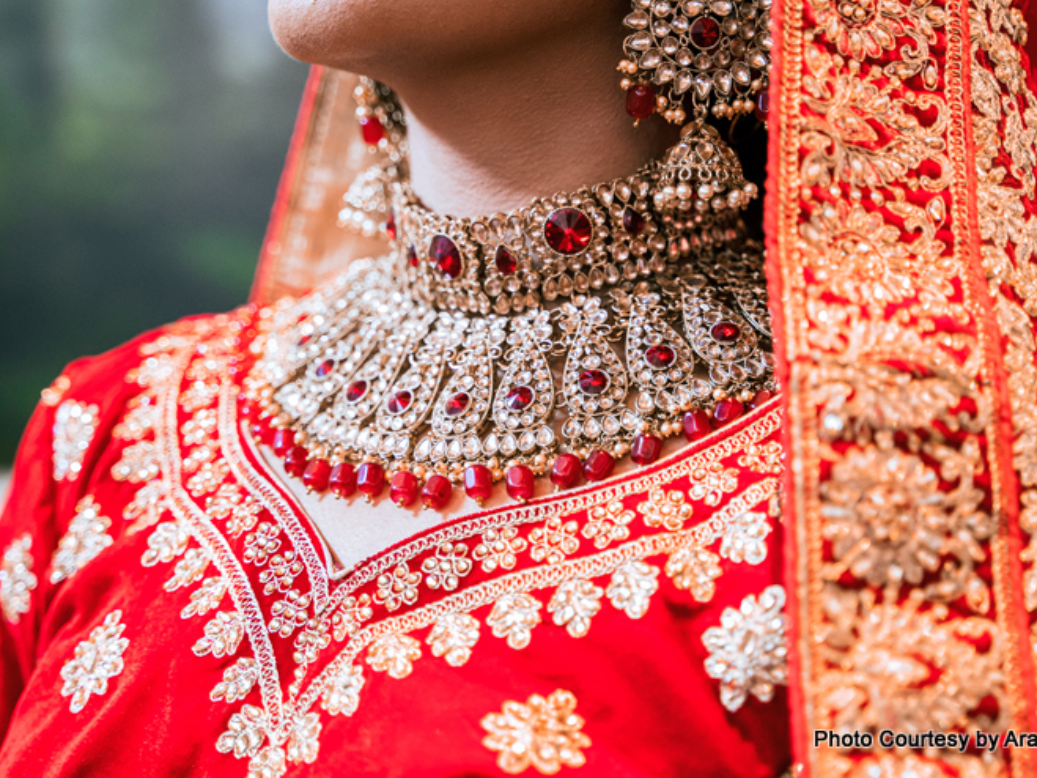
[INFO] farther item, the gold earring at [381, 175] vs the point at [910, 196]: gold earring at [381, 175]
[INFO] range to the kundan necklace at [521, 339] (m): 0.455
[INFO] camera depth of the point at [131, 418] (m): 0.508
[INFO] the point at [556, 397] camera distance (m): 0.442
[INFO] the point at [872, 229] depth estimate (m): 0.370
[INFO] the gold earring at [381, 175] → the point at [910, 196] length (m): 0.216
